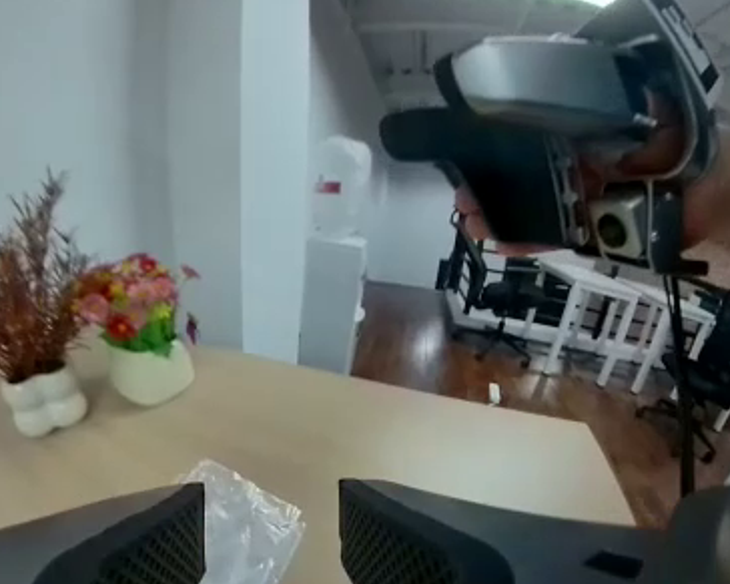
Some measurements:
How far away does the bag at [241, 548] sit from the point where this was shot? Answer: Around 6.9 inches.
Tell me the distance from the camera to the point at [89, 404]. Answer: That's 10.8 inches.
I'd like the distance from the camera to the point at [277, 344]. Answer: That's 45.1 inches.
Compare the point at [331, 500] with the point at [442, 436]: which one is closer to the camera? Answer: The point at [331, 500] is closest.
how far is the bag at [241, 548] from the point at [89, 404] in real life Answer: Just about 11.7 inches.
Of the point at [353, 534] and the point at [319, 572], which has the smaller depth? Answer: The point at [353, 534], by the look of it.
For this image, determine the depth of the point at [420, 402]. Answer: Around 16.6 inches.
